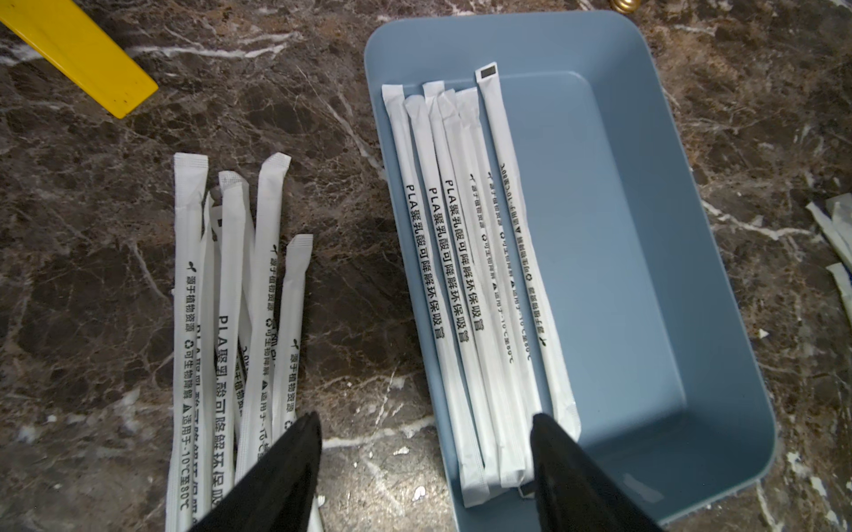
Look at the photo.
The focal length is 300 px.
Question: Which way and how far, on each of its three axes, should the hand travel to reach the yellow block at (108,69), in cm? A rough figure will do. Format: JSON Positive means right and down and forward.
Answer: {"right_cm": -17, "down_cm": -10, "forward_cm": 13}

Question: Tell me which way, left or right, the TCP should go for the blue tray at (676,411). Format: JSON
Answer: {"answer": "right"}

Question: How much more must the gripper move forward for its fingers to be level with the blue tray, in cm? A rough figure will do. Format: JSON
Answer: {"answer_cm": 7}

